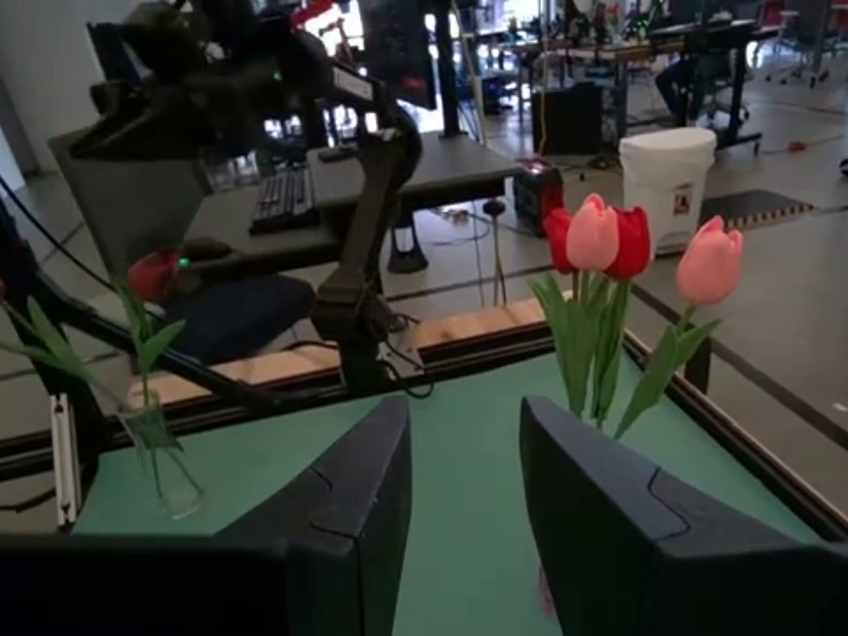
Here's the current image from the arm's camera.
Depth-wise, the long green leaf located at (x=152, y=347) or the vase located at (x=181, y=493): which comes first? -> long green leaf
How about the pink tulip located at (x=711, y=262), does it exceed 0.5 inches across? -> Yes
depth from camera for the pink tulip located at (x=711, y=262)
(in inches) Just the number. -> 12.5
